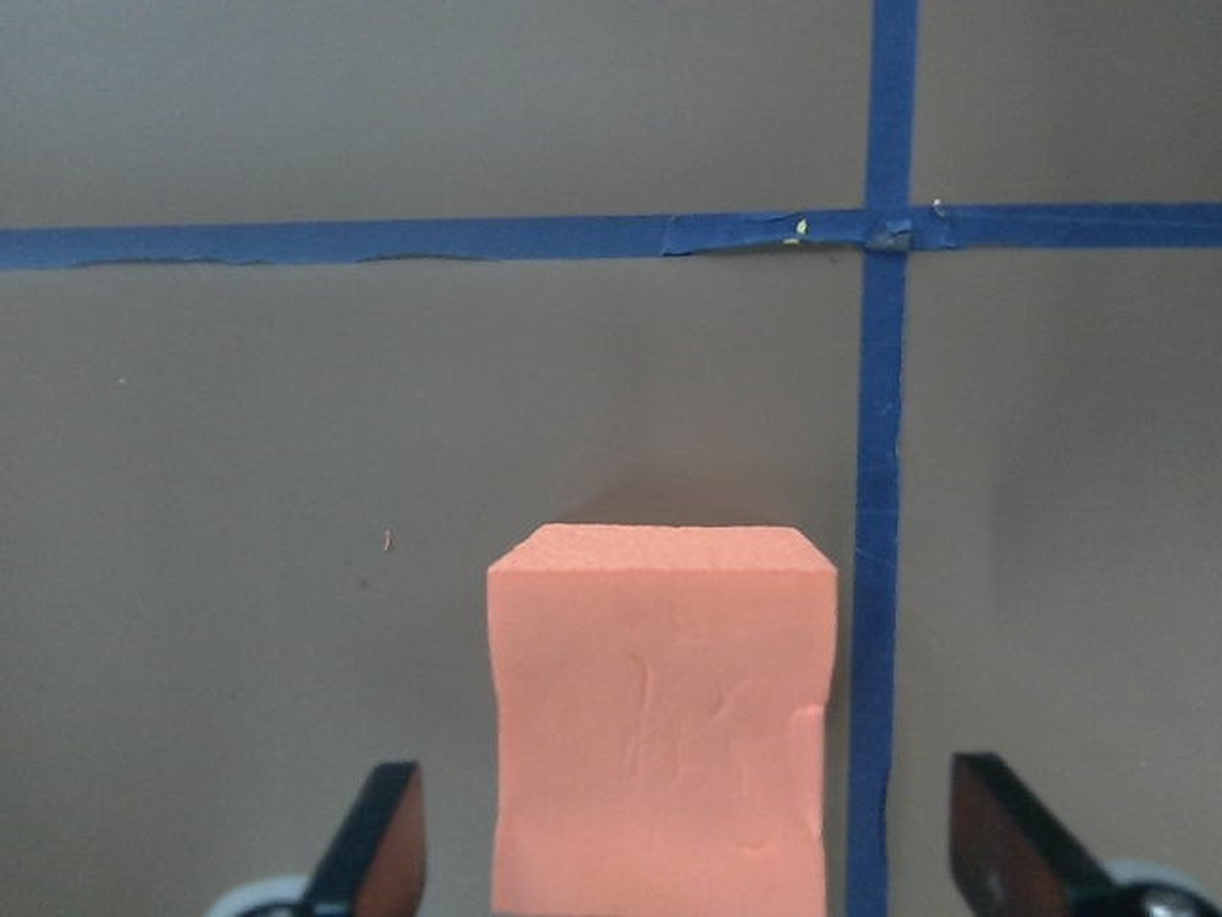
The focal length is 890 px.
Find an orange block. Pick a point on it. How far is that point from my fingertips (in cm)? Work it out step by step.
Where the fingertips would meet: at (680, 781), depth ≈ 16.0 cm
Orange block: at (663, 654), depth ≈ 15.1 cm
Forward = object depth - fingertip depth = 15.1 - 16.0 = -0.9 cm
Right of the fingertips ≈ -0.4 cm
Down from the fingertips ≈ -2.5 cm
Distance = √(forward² + right² + down²) = √((-0.9)² + (-0.4)² + (-2.5)²) = 2.7 cm
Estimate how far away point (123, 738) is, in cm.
22.4
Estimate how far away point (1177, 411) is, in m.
0.197
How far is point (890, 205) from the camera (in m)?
0.200
